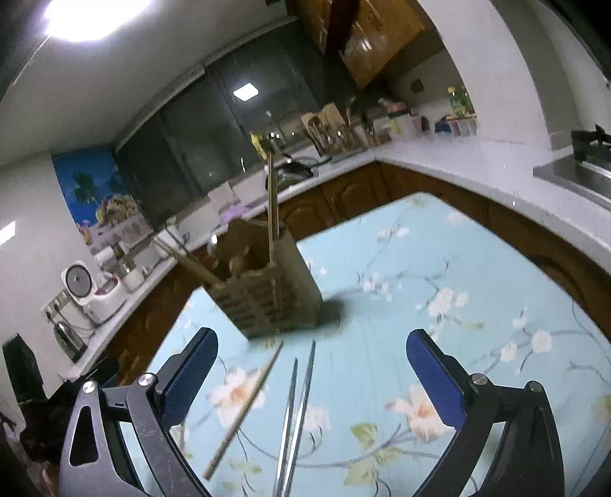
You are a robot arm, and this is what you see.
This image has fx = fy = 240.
Prompt: I need to know: is the spot at pixel <149, 335> nearer the camera than the spot at pixel <492, 210> is?
Response: No.

Prompt: what is distance of the spot at pixel <296, 256> to the camera
Round it.
Response: Around 32 centimetres.

Prompt: Need depth of the spot at pixel <265, 350> from the camera. Round it.
Response: Around 32 centimetres.

Prompt: If I'm looking through this camera, how far away is the spot at pixel <370, 156>? Round it.
Response: Around 113 centimetres.

Prompt: in the picture how much farther away the spot at pixel <443, 232> is than the spot at pixel <444, 293>
Round it.
Response: Around 10 centimetres.

